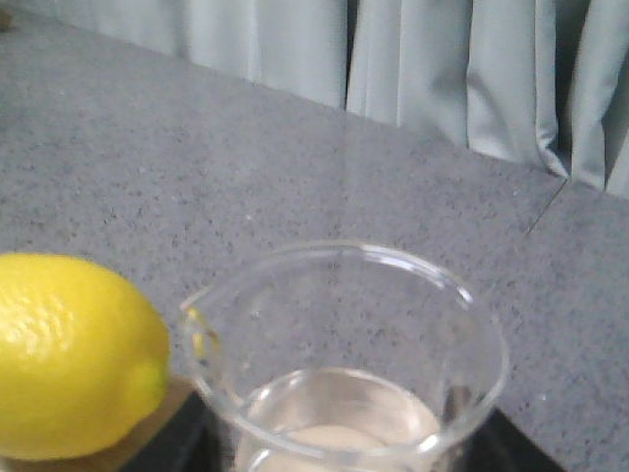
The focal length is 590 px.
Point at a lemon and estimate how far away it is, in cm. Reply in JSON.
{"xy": [60, 346], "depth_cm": 17.4}
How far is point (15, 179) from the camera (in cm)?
40.0
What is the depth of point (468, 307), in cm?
9.7
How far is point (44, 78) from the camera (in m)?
0.55
